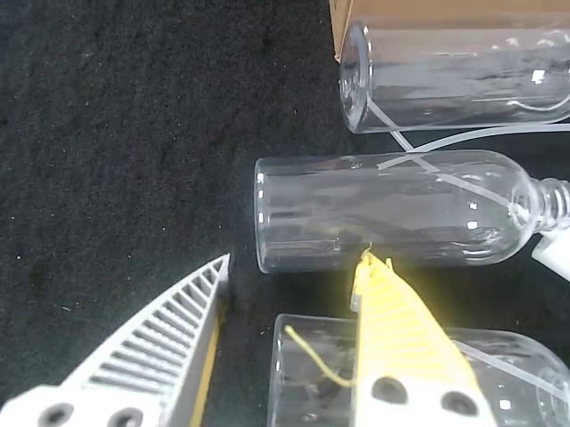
What is the distance between the camera and the spot at (246, 231)? ~175mm
between the spot at (500, 47) and the spot at (131, 386) which is further from camera the spot at (500, 47)
Out of the spot at (354, 140) and the spot at (508, 175), which is closer in? the spot at (508, 175)
Depth to the spot at (272, 57), please. ~201mm
Give me the range from the camera to the spot at (516, 151). ~178mm
Between the spot at (508, 175) and the spot at (500, 47), how far is it? ~48mm
What distance is there between the spot at (131, 386) and the spot at (246, 231)? ~101mm
